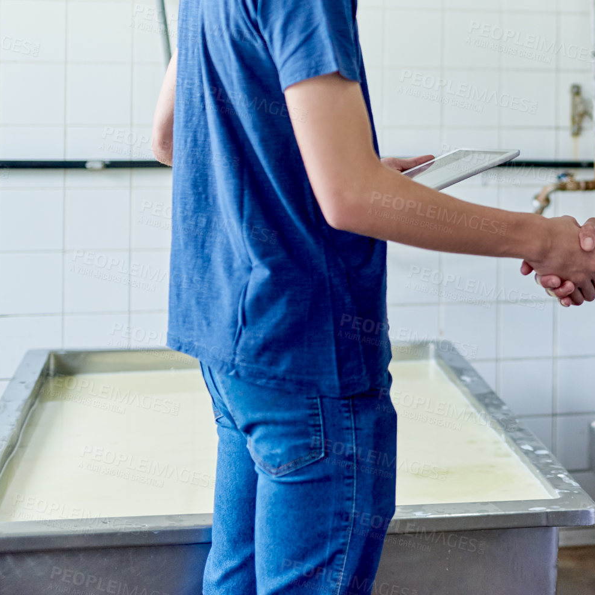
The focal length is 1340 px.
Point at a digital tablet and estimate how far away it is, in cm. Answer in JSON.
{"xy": [457, 167], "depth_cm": 217.8}
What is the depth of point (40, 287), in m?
3.557
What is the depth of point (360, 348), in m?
1.804
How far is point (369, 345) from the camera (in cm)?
181.4
